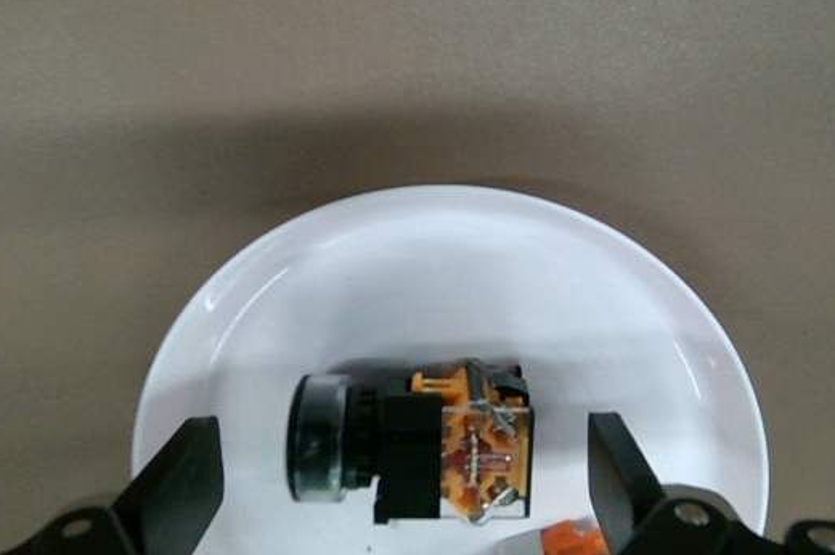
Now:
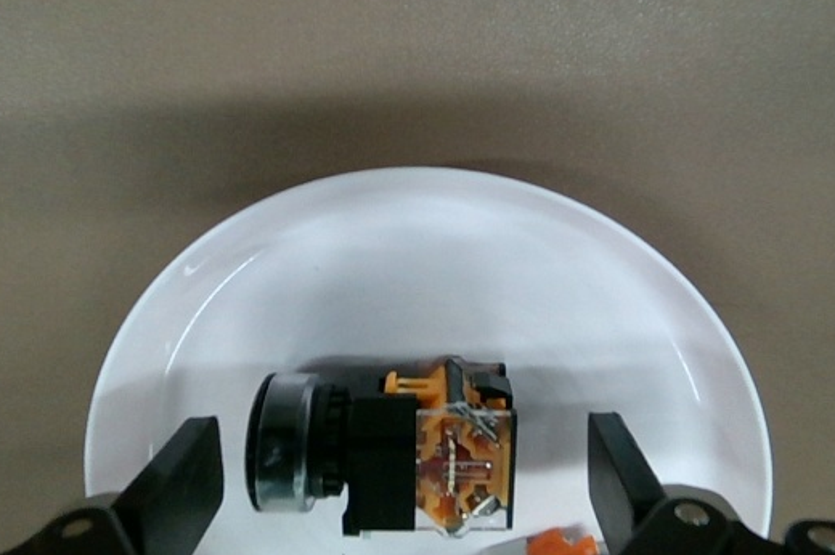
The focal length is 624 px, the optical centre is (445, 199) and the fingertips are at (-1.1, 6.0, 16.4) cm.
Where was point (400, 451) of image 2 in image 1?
[425, 445]
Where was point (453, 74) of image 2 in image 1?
[474, 99]
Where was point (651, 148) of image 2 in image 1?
[654, 167]
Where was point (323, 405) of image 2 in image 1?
[355, 403]
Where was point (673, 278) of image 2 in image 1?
[676, 286]
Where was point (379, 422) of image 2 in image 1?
[407, 419]
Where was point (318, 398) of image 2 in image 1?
[351, 397]
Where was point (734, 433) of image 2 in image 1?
[733, 432]
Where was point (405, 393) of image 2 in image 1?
[430, 392]
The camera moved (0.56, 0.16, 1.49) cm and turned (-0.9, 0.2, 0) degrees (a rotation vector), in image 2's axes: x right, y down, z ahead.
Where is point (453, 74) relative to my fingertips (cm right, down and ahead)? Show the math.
In image 1: (474, 99)
Lens distortion: small
With the camera's turn undone = (474, 99) rotated by (0.9, -0.2, 0) degrees = (472, 89)
Disparity in x = 472 - 453 = 19 px
Pixels from centre = 472 - 445 = 27 px
Depth = (focal length · move right - pixels from centre · move ahead) / disparity = (624 · 0.56 - 27 · 1.49) / 19 = (349.44 - 40.23) / 19 = 309.21 / 19 = 16.3 cm
Right of the camera = (x - centre x) · depth / focal length = (453 - 445) · 16.3 / 624 = 0.2 cm
Down from the camera = (y - centre y) · depth / focal length = (74 - 199) · 16.3 / 624 = -3.3 cm
Offset = (right, down, depth) - fingertips = (0.2, -3.3, 16.3) - (-1.1, 6.0, 16.4) = (1.3, -9.3, -0.1) cm
If I closed now, would that point be between the fingertips? no
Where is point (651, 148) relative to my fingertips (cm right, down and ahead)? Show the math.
In image 1: (654, 167)
Lens distortion: small
With the camera's turn undone = (654, 167) rotated by (0.9, -0.2, 0) degrees = (652, 157)
Disparity in y = 157 - 148 = 9 px, too small to triangulate
Estimated depth ≈ 16.6 cm
Right of the camera = (x - centre x) · depth / focal length = (651 - 445) · 16.6 / 624 = 5.5 cm
Down from the camera = (y - centre y) · depth / focal length = (148 - 199) · 16.6 / 624 = -1.4 cm
Offset = (right, down, depth) - fingertips = (5.5, -1.4, 16.6) - (-1.1, 6.0, 16.4) = (6.6, -7.4, 0.2) cm
If I closed now, would that point be between the fingertips? no
